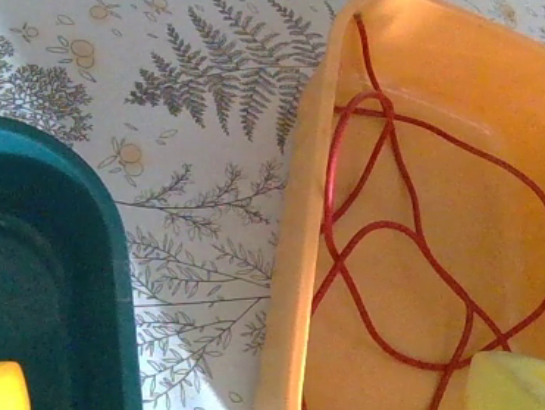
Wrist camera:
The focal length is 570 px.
Let me check the distance from the surface at (209,152) to the surface at (356,338).

approx. 112mm

Where along the depth axis is the orange tub at (466,118), counting from the camera?

approx. 339mm

